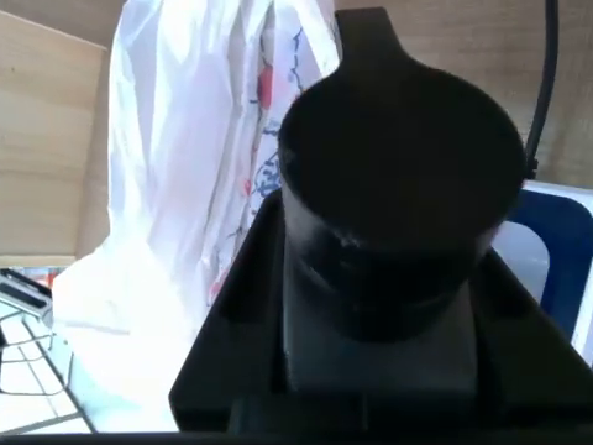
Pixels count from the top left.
Input: Which is at a greater distance from the camera, pixel (199,288) or pixel (43,177)?
Output: pixel (43,177)
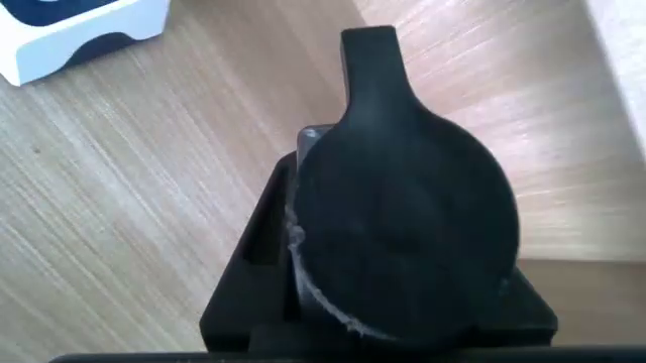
Input: Which is at a greater distance from the camera, pixel (301,66) or pixel (78,275)?
Output: pixel (301,66)
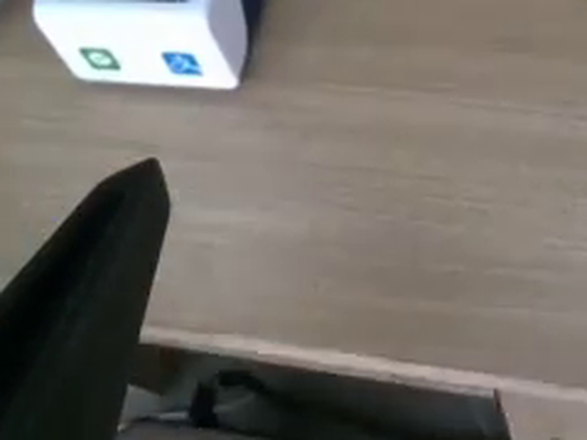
Input: Which is at a greater distance from the camera, pixel (320,421) or pixel (374,15)?
Output: pixel (320,421)
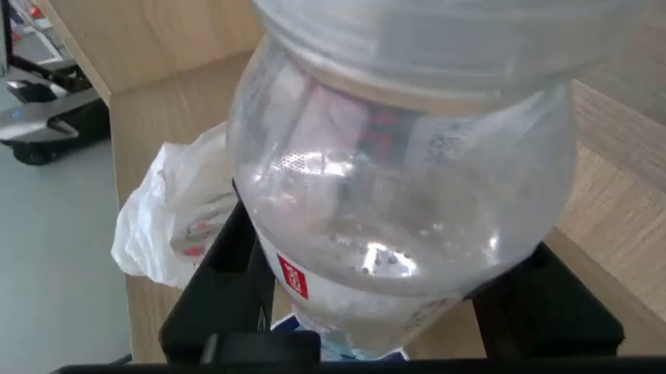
Input: Which is at a greater distance from the camera, pixel (134,153) or pixel (25,103)?
Output: pixel (25,103)
